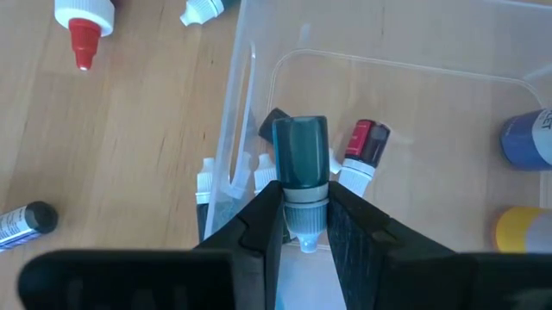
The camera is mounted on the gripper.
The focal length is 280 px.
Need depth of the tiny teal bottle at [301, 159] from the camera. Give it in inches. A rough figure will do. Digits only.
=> 4
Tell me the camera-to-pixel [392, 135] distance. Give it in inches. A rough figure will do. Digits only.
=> 7
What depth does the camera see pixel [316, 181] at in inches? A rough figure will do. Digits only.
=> 4
